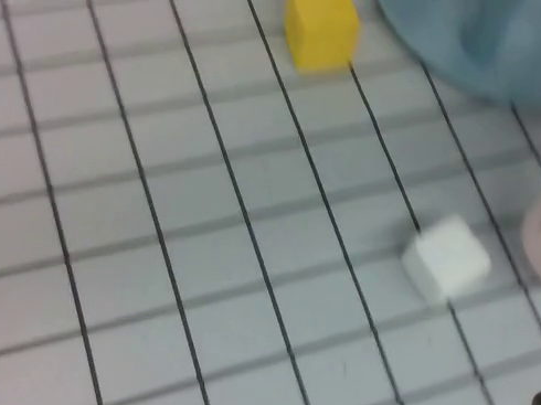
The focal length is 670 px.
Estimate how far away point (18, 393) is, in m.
0.33
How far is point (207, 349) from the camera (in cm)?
35.8
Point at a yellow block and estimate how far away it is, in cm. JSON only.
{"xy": [321, 27], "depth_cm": 42.5}
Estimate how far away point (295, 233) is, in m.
0.40
